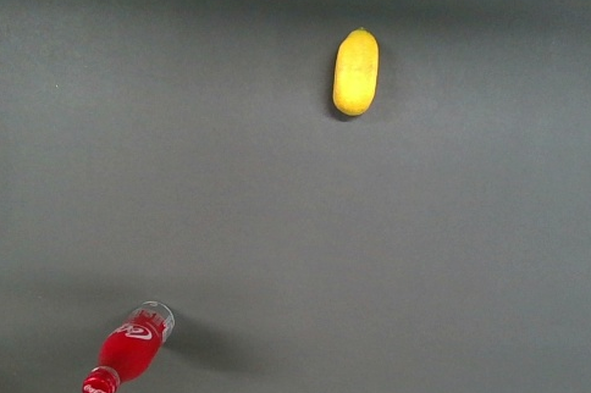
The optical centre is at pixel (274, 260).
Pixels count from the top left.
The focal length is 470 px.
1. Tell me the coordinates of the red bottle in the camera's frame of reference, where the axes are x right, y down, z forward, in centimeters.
(-14.6, 9.2, 47.3)
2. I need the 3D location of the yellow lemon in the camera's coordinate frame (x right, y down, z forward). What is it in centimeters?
(8.6, -19.8, 49.3)
